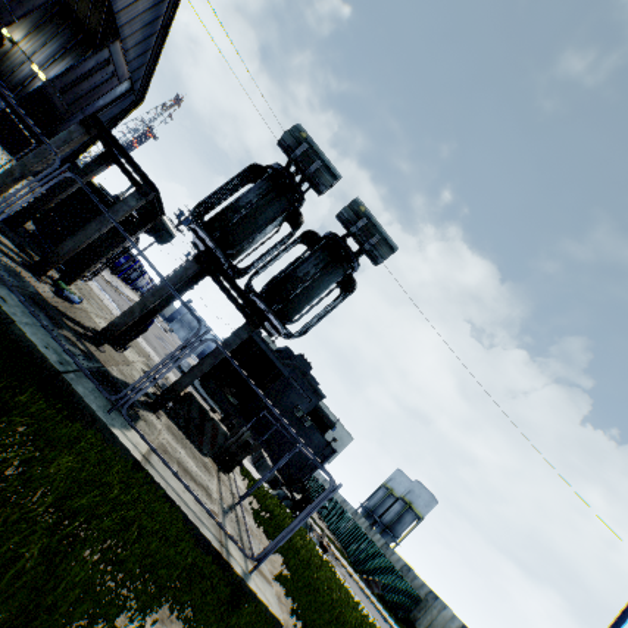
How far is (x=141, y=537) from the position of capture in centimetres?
542

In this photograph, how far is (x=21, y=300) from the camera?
302 inches

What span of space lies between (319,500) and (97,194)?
493 inches

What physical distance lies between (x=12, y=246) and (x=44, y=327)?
512 centimetres

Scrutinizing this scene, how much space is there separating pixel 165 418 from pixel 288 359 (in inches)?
1400

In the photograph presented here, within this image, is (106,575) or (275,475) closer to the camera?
(106,575)

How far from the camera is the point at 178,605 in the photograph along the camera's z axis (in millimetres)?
5045

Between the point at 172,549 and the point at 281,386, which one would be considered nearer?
the point at 172,549

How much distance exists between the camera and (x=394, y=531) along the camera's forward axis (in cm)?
6172

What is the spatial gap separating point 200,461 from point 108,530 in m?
7.52

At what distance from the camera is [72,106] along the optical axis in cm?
3364

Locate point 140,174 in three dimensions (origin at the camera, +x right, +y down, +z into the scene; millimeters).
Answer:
(-4488, -3587, 11978)

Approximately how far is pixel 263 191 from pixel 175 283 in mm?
3346

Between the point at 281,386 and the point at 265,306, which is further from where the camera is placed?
the point at 281,386

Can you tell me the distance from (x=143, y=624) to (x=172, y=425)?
846cm

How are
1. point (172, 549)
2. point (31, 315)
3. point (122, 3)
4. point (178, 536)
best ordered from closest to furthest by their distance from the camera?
point (172, 549), point (178, 536), point (31, 315), point (122, 3)

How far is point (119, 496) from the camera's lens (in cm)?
550

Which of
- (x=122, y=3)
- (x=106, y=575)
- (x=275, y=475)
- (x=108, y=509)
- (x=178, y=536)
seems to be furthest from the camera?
(x=122, y=3)

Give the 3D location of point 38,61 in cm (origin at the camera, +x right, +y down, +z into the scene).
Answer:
(-2306, -2112, 3878)

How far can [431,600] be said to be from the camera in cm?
3701

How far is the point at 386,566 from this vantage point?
3736cm

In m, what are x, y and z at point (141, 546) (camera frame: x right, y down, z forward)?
(-1.87, 2.50, 4.99)

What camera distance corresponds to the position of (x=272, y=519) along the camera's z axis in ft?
52.0
